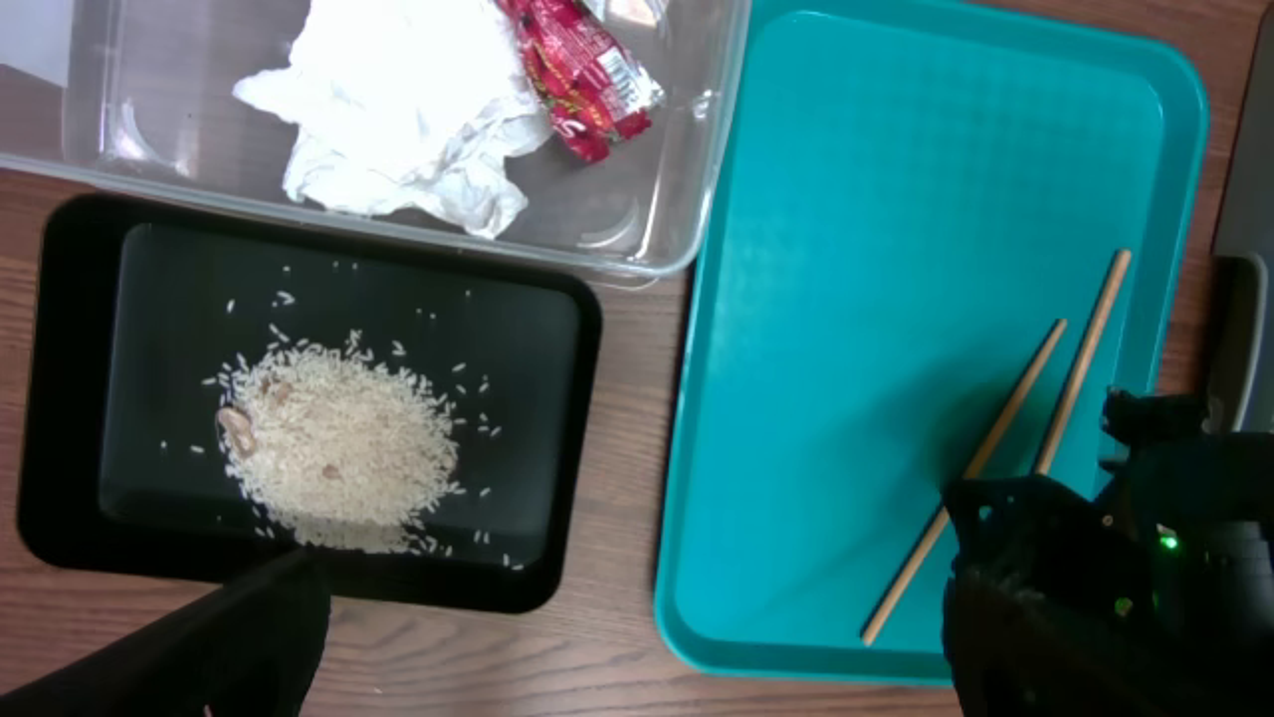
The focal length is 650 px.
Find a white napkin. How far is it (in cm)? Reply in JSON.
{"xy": [405, 92], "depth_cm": 33.0}
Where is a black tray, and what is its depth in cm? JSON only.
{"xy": [134, 506], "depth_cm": 36.0}
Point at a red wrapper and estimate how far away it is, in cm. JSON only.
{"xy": [600, 90], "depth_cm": 34.0}
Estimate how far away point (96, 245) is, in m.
0.333
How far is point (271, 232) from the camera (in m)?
0.350
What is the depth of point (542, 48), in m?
0.332
